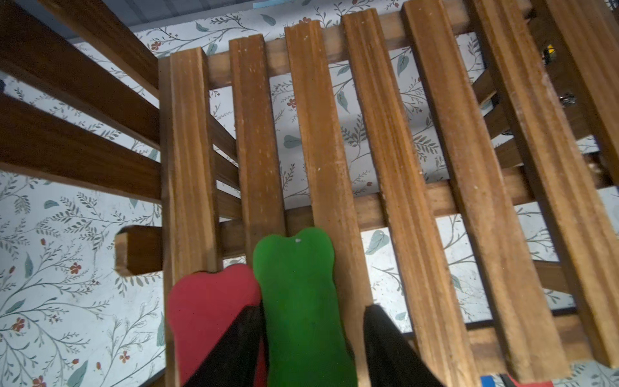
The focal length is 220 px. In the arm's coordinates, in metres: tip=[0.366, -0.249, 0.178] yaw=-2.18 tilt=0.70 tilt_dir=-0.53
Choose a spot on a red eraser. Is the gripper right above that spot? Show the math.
Red eraser: pixel (207, 301)
Spot straight below the gripper: (309, 315)
Offset right in the picture ≈ -0.046 m
Offset up in the picture ≈ 0.006 m
Picture right, in the arm's axes = (cos(yaw), sin(yaw)) = (cos(-2.18), sin(-2.18)) = (-0.572, -0.820)
Picture up, in the arm's axes = (-sin(yaw), cos(yaw)) = (0.820, -0.572)
Move = offset right × picture right + offset up × picture up = -0.046 × (-0.572, -0.820) + 0.006 × (0.820, -0.572) = (0.031, 0.034) m
Target = tip + move = (0.366, -0.249) + (0.031, 0.034) = (0.397, -0.215) m
Length of the move = √(0.031² + 0.034²) = 0.046 m
Lined up (within 0.02 m)? 0.046 ≥ 0.02, so no
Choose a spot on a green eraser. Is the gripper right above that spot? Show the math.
Green eraser: pixel (294, 284)
Spot straight below the gripper: (309, 315)
Offset right in the picture ≈ -0.006 m
Offset up in the picture ≈ 0.013 m
Picture right, in the arm's axes = (cos(yaw), sin(yaw)) = (cos(-2.18), sin(-2.18)) = (-0.572, -0.820)
Picture up, in the arm's axes = (-sin(yaw), cos(yaw)) = (0.820, -0.572)
Move = offset right × picture right + offset up × picture up = -0.006 × (-0.572, -0.820) + 0.013 × (0.820, -0.572) = (0.014, -0.003) m
Target = tip + move = (0.366, -0.249) + (0.014, -0.003) = (0.380, -0.252) m
Length of the move = √(0.014² + (-0.003)²) = 0.014 m
Lined up (within 0.02 m)? 0.014 < 0.02, so yes
